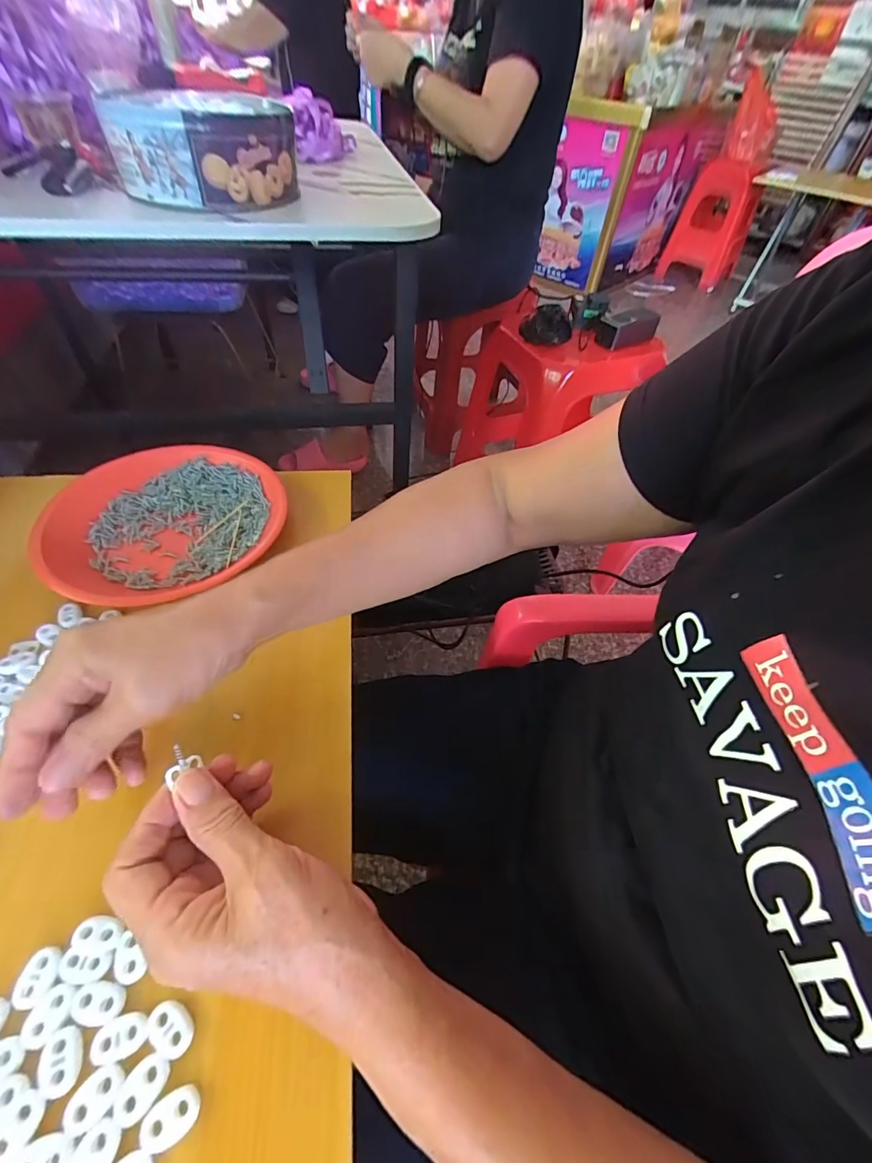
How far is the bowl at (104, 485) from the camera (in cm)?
41.3
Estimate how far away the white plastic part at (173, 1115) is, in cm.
19.5
